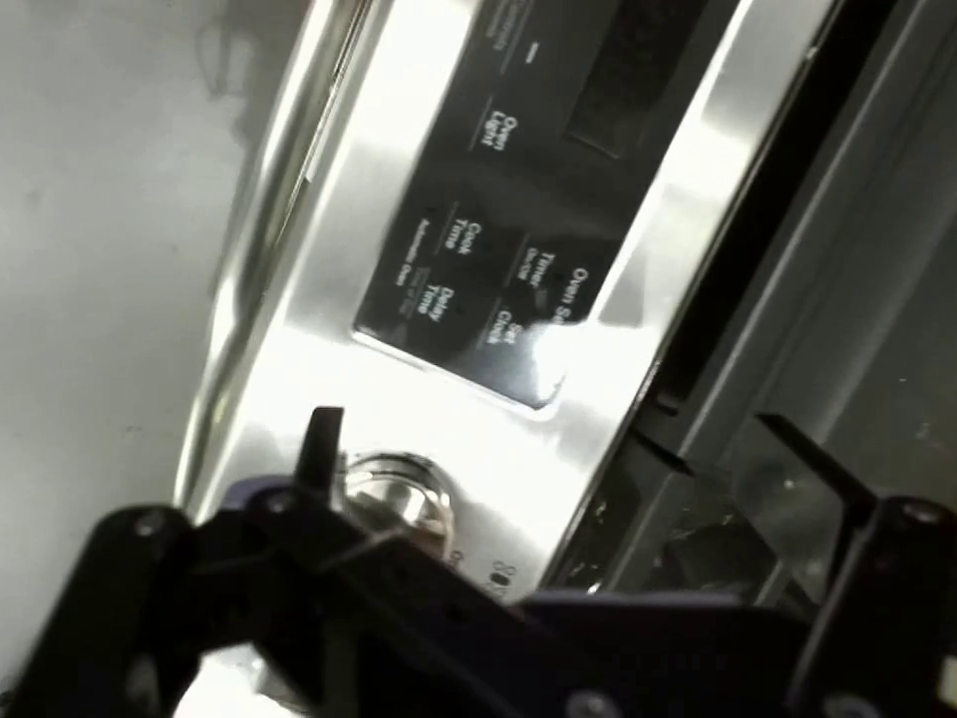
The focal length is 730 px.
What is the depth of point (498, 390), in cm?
26.7
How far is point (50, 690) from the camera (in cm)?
7.9
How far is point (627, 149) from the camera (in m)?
0.250
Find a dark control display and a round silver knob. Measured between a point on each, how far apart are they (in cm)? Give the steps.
Dark control display: at (556, 121), depth ≈ 24.8 cm
Round silver knob: at (393, 500), depth ≈ 26.2 cm
Offset across the image ≈ 14.3 cm
Depth offset = 26.2 - 24.8 = 1.4 cm
Straight-line distance = √(offset across the image² + depth offset²) = √(14.3² + 1.4²) = 14.4 cm
